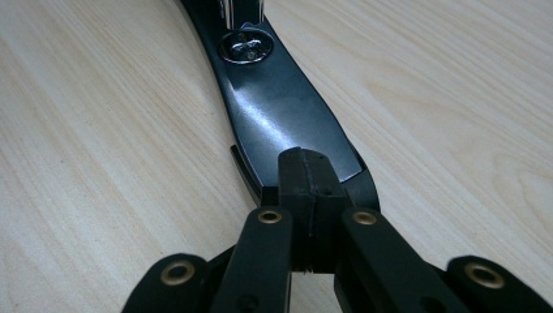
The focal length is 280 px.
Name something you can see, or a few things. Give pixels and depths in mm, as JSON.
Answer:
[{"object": "black bracket", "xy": [274, 123], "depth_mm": 121}]

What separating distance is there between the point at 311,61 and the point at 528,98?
0.13m

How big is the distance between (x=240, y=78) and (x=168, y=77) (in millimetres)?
44

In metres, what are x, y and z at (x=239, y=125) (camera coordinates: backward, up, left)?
(-0.125, 0.013, 0.016)

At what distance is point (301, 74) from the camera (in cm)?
14.0

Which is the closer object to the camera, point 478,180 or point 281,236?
point 281,236

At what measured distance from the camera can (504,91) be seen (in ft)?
0.55

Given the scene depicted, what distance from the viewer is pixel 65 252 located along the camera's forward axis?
11.2 cm

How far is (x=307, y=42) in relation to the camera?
0.17m

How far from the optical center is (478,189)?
13.7 cm

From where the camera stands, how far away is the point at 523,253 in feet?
0.41

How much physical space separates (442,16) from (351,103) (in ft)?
0.35

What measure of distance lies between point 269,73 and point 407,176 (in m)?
0.08

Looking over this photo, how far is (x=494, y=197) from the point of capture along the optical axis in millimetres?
136

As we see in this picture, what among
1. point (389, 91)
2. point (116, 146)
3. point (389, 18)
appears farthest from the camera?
point (389, 18)

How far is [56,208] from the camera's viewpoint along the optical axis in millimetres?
119

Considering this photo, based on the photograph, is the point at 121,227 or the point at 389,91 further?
the point at 389,91

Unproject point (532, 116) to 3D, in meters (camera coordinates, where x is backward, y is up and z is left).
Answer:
(-0.160, 0.022, -0.146)
